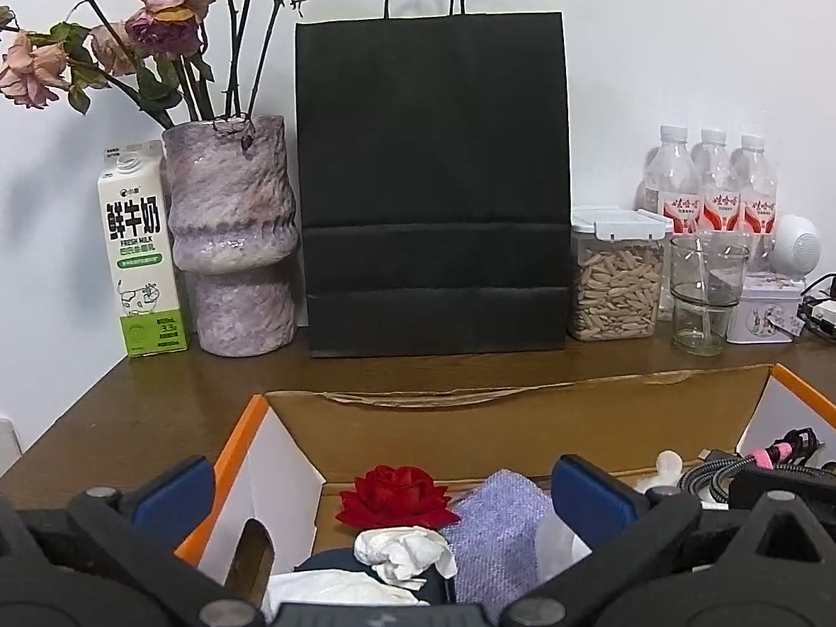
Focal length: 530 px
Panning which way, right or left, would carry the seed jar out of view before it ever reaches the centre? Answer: left
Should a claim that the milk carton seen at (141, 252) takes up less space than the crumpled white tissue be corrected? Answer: yes
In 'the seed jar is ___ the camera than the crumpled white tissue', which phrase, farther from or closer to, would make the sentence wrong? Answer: closer to
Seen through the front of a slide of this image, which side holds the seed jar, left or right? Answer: right
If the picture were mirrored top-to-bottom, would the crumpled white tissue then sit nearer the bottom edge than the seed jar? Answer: no
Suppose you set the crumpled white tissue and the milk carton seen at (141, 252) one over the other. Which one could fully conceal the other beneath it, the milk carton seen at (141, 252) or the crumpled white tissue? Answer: the milk carton
